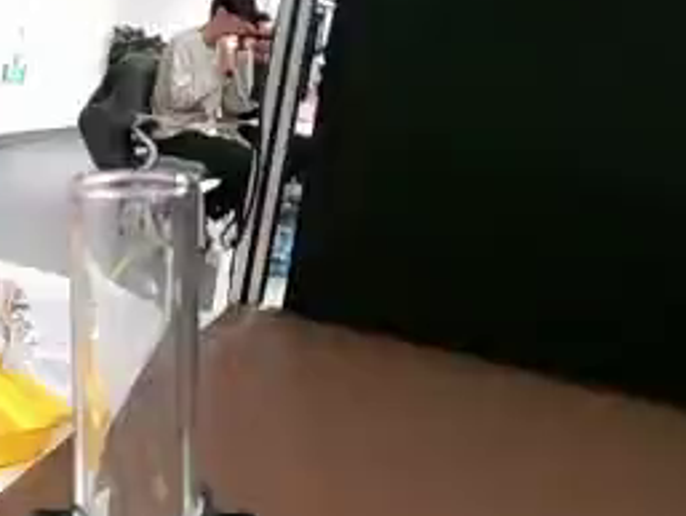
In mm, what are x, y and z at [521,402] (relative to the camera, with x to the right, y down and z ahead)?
(195, 160, 1202)

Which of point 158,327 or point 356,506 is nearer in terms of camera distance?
point 158,327

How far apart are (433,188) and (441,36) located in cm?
18.8

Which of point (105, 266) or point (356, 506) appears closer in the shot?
point (105, 266)

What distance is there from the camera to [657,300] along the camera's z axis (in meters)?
1.304

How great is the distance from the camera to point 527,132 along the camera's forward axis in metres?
1.293

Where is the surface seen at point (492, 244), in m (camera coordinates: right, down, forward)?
(0.181, -0.018, 1.326)

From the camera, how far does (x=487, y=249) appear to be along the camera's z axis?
4.359ft

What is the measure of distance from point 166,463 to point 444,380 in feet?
3.614

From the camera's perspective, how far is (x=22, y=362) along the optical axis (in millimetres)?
927

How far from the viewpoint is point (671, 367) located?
1316mm

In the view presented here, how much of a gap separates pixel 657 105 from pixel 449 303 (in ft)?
1.120

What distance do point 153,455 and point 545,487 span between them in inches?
34.26

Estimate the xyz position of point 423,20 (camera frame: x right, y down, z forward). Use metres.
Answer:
(0.094, -0.292, 1.287)

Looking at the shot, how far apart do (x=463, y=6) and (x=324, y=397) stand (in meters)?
0.515

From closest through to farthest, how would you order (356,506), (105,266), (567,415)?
(105,266) < (356,506) < (567,415)

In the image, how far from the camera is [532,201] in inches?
51.51

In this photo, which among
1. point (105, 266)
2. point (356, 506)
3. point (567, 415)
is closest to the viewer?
point (105, 266)

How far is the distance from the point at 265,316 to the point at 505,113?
391 mm

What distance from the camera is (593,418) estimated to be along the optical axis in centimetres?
120.0

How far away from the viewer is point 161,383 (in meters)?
0.134

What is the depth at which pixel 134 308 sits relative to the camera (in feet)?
0.432
